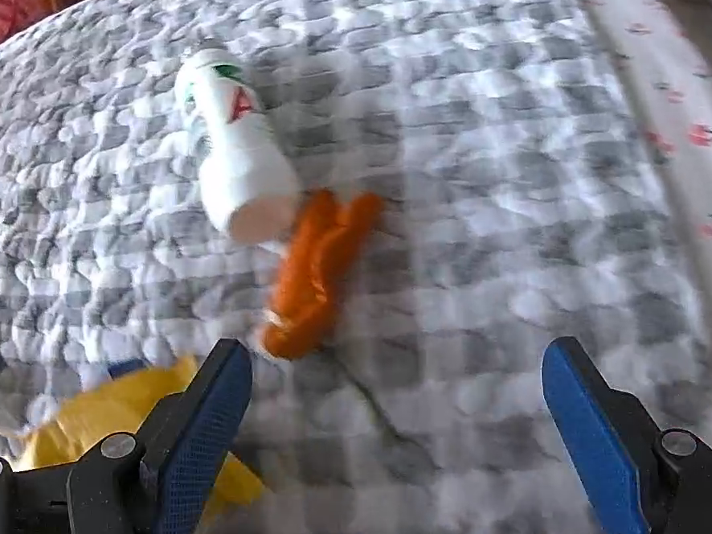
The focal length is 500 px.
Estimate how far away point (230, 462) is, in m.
0.13
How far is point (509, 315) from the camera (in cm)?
16.7
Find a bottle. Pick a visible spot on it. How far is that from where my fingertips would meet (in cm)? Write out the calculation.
Where the fingertips would meet: at (402, 354), depth ≈ 12.9 cm
Bottle: at (250, 191), depth ≈ 16.9 cm
Forward = object depth - fingertip depth = 16.9 - 12.9 = 4.0 cm
Right of the fingertips ≈ -5.3 cm
Down from the fingertips ≈ -4.6 cm
Total distance = √(forward² + right² + down²) = √(4.0² + (-5.3)² + (-4.6)²) = 8.1 cm
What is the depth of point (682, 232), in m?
0.17
